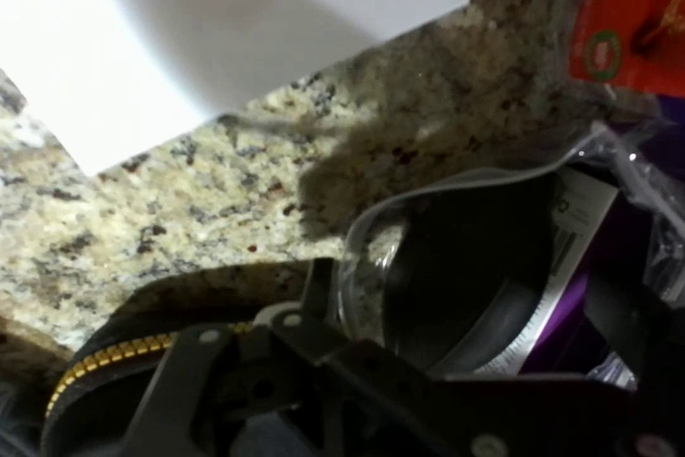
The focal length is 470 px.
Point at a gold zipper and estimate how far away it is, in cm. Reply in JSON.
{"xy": [153, 343], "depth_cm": 14.2}
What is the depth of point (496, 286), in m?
0.162
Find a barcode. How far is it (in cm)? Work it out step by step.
Pixel: (565, 237)
Edges: (551, 274), (567, 230)
Span in the image = sqrt((567 - 551)^2 + (274 - 230)^2) = 47 px
Physical span ≈ 1.6 cm
Depth = focal length * physical span / span in the image = 470 * 1.6 / 47 = 16.0 cm
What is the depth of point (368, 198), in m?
0.182
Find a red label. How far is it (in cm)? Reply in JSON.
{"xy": [680, 48], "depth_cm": 12.7}
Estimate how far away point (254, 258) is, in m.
0.176
